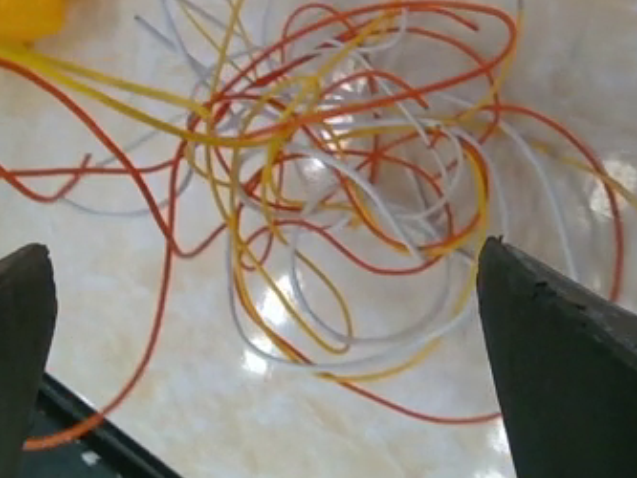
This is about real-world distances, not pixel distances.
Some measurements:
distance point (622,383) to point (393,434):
22.8 cm
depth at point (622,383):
9.2 cm
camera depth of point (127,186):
37.4 cm
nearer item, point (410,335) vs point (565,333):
point (565,333)
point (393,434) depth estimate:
31.2 cm
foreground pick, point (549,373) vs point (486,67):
point (549,373)
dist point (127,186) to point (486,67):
18.8 cm
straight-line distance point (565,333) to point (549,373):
0.9 cm
